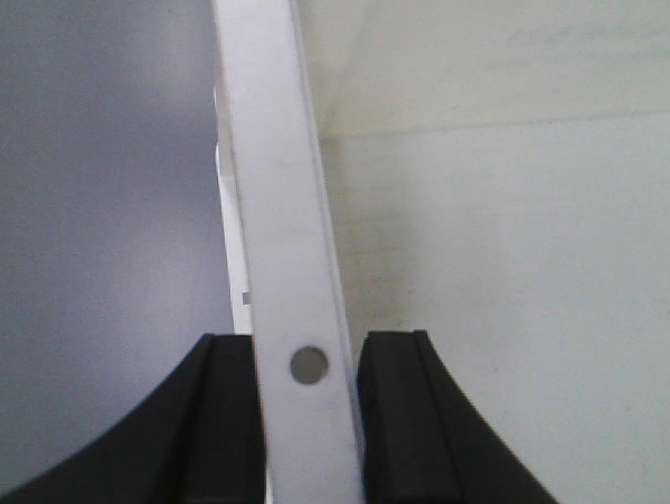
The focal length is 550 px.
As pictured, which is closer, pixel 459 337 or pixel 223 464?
pixel 223 464

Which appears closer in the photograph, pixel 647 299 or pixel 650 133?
pixel 647 299

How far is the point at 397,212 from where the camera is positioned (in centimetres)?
50.9

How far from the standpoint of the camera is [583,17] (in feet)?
0.764

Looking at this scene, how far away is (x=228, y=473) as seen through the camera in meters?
0.078

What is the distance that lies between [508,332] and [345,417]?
1.307 ft

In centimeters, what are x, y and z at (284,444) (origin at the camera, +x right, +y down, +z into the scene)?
(-0.8, 2.9, 8.5)

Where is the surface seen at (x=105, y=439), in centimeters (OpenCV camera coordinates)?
(-3.2, 2.6, 7.8)

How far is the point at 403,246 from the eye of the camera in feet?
1.597

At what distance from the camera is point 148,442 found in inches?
3.00

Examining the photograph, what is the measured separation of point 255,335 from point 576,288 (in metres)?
0.465

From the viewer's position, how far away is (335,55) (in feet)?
0.745

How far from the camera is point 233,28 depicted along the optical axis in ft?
0.322

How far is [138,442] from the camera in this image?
0.251 ft

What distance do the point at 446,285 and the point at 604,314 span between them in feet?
0.459

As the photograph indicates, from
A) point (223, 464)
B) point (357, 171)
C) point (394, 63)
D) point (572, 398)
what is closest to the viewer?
point (223, 464)

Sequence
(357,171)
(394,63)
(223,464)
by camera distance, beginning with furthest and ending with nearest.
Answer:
(357,171) → (394,63) → (223,464)

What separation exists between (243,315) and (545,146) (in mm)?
371

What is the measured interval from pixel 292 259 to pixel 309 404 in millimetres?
23

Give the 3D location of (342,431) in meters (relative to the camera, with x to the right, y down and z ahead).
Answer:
(0.001, 0.027, 0.086)

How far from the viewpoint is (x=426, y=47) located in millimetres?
236

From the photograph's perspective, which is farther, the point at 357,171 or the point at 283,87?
the point at 357,171

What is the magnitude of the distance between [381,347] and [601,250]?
481mm
